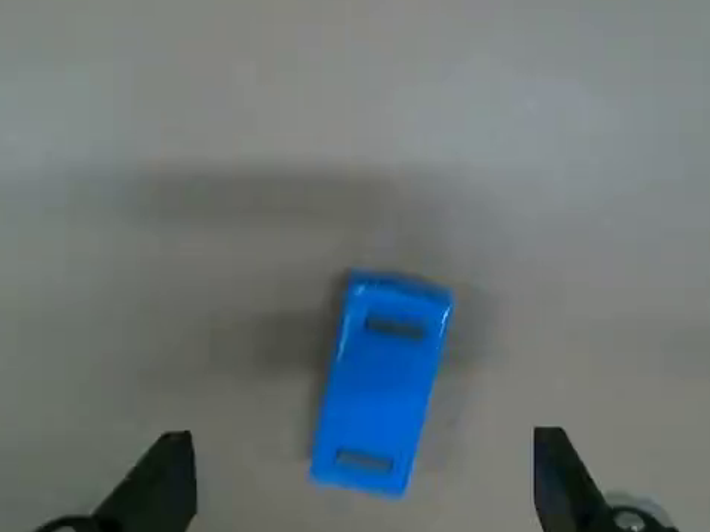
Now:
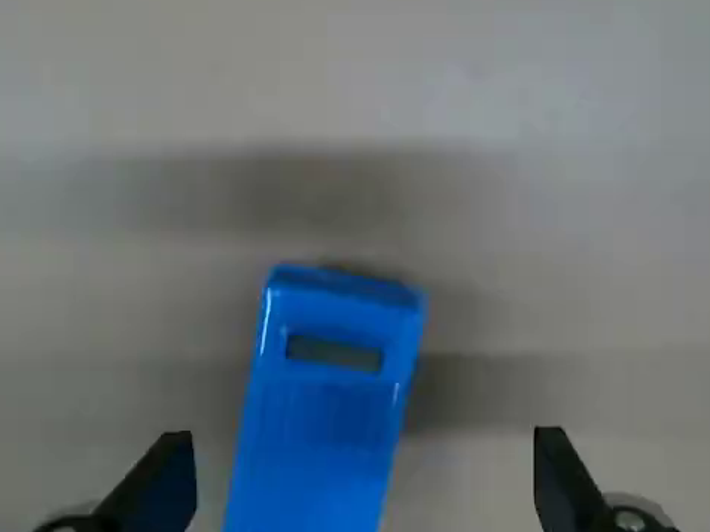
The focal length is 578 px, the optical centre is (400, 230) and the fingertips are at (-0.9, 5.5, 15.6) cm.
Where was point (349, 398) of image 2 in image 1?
[402, 359]
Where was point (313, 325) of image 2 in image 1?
[383, 312]
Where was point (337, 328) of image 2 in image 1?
[397, 314]
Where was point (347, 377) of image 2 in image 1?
[401, 346]
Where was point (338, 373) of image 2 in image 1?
[396, 343]
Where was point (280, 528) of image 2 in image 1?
[358, 439]
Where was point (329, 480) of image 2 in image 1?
[388, 411]
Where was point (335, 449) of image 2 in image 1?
[392, 391]
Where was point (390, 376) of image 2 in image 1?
[430, 346]
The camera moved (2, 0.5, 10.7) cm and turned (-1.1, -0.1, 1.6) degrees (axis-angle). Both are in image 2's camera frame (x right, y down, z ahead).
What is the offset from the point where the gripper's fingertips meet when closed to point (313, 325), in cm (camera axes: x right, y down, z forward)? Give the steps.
Same point in image 1: (383, 312)
Lens distortion: small
With the camera's turn undone = (383, 312) rotated by (1.1, 0.1, -1.6) degrees = (386, 301)
Shift in x = 386 - 313 = 73 px
Pixels from centre = 386 - 400 = -14 px
Depth = (focal length * move right - pixels from centre * move ahead) / shift = (578 * 2 - (-14) * 10.7) / 73 = (1156 - (-149.8)) / 73 = 1305.8 / 73 = 17.9 cm
Right of the camera = (x - centre x) * depth / focal length = (313 - 400) * 17.9 / 578 = -2.7 cm
Down from the camera = (y - centre y) * depth / focal length = (325 - 230) * 17.9 / 578 = 2.9 cm
From the fingertips = (right, down, depth) - fingertips = (-2.7, 2.9, 17.9) - (-0.9, 5.5, 15.6) = (-1.8, -2.6, 2.3) cm
If I closed now, would that point be between the fingertips? no
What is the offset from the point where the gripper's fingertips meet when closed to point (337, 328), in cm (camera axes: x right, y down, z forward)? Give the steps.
Same point in image 1: (397, 314)
Lens distortion: small
With the camera's turn undone = (397, 314) rotated by (1.1, 0.1, -1.6) degrees = (400, 303)
Shift in x = 400 - 337 = 63 px
Pixels from centre = 400 - 400 = 0 px
Depth = (focal length * move right - pixels from centre * move ahead) / shift = (578 * 2 - 0 * 10.7) / 63 = (1156 - 0) / 63 = 1156 / 63 = 18.3 cm
Right of the camera = (x - centre x) * depth / focal length = (337 - 400) * 18.3 / 578 = -2.0 cm
Down from the camera = (y - centre y) * depth / focal length = (328 - 230) * 18.3 / 578 = 3.1 cm
From the fingertips = (right, down, depth) - fingertips = (-2.0, 3.1, 18.3) - (-0.9, 5.5, 15.6) = (-1.1, -2.4, 2.7) cm
If I closed now, would that point be between the fingertips? no
